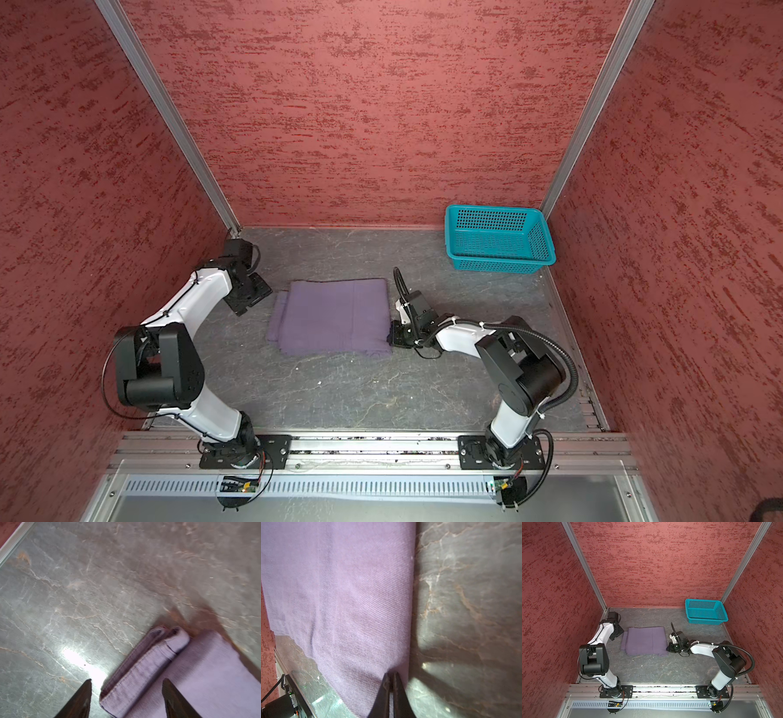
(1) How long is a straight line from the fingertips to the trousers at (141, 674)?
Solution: The gap is 9.6 centimetres.
